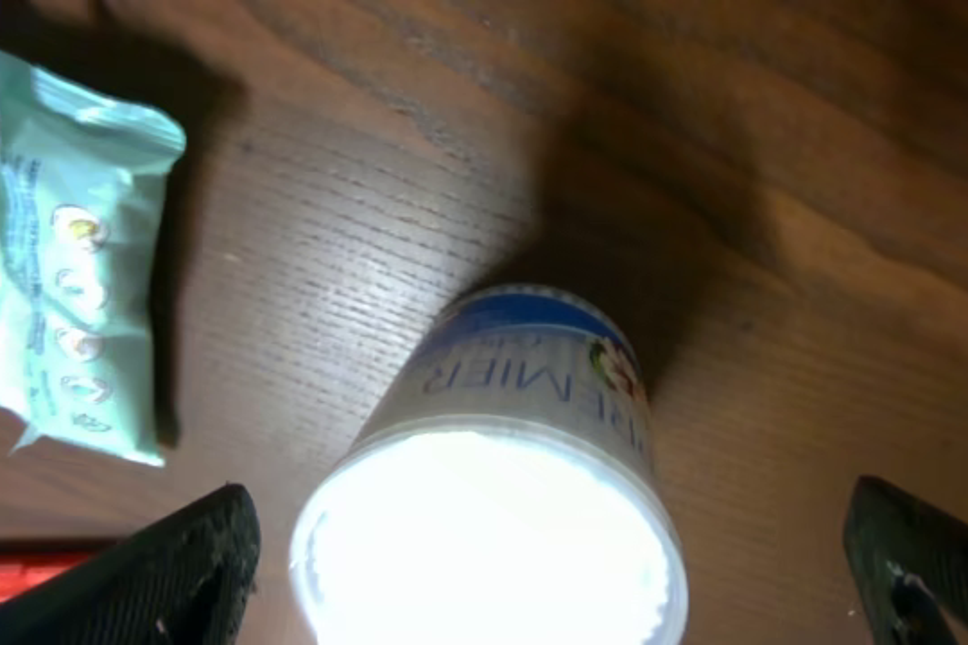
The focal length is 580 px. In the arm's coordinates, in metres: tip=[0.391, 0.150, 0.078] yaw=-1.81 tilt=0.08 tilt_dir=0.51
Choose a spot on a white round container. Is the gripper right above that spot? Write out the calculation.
White round container: pixel (517, 395)
Going straight down, the gripper lands at: (544, 489)
Offset right in the picture ≈ -0.007 m
Offset up in the picture ≈ 0.012 m
Picture right, in the arm's axes = (cos(yaw), sin(yaw)) = (cos(-1.81), sin(-1.81)) = (-0.237, -0.972)
Picture up, in the arm's axes = (-sin(yaw), cos(yaw)) = (0.972, -0.237)
Move = offset right × picture right + offset up × picture up = -0.007 × (-0.237, -0.972) + 0.012 × (0.972, -0.237) = (0.013, 0.004) m
Target = tip + move = (0.391, 0.150) + (0.013, 0.004) = (0.404, 0.154) m
Length of the move = √(0.013² + 0.004²) = 0.014 m
Lined up (within 0.02 m)? 0.014 < 0.02, so yes
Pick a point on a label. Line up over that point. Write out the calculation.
Label: pixel (524, 357)
Going straight down, the gripper lands at: (544, 489)
Offset right in the picture ≈ -0.006 m
Offset up in the picture ≈ 0.012 m
Picture right, in the arm's axes = (cos(yaw), sin(yaw)) = (cos(-1.81), sin(-1.81)) = (-0.237, -0.972)
Picture up, in the arm's axes = (-sin(yaw), cos(yaw)) = (0.972, -0.237)
Move = offset right × picture right + offset up × picture up = -0.006 × (-0.237, -0.972) + 0.012 × (0.972, -0.237) = (0.013, 0.003) m
Target = tip + move = (0.391, 0.150) + (0.013, 0.003) = (0.404, 0.153) m
Length of the move = √(0.013² + 0.003²) = 0.013 m
Lined up already (within 0.02 m)? 0.013 < 0.02, so yes
